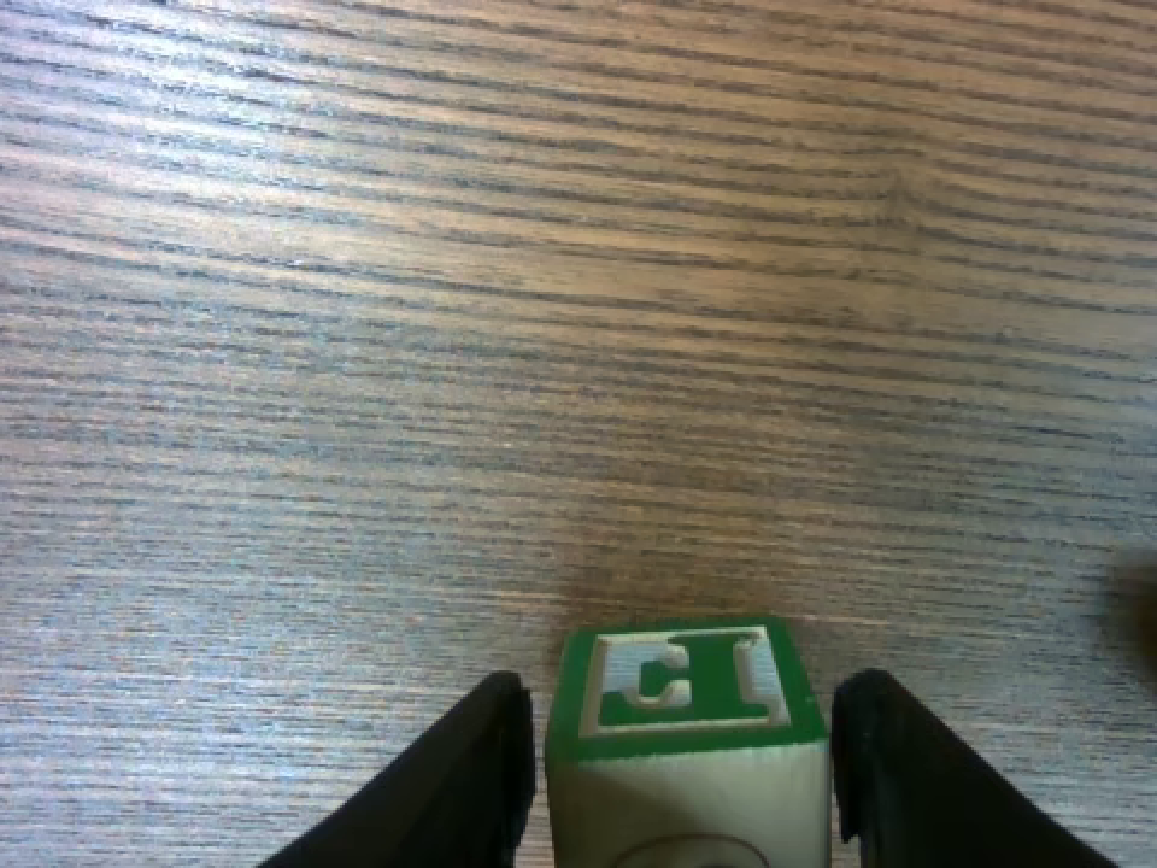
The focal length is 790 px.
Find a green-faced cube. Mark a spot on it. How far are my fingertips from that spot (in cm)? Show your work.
Where the fingertips would meet: pixel (689, 713), depth ≈ 9.5 cm
Green-faced cube: pixel (685, 746), depth ≈ 7.9 cm
Forward = object depth − fingertip depth = 7.9 − 9.5 = -1.6 cm
Right of the fingertips ≈ 0.0 cm
Down from the fingertips ≈ -0.2 cm
Distance = √(forward² + right² + down²) = √((-1.6)² + 0.0² + (-0.2)²) = 1.6 cm
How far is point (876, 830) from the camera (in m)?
0.08
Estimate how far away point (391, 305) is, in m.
0.10
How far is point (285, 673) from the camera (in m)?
0.10
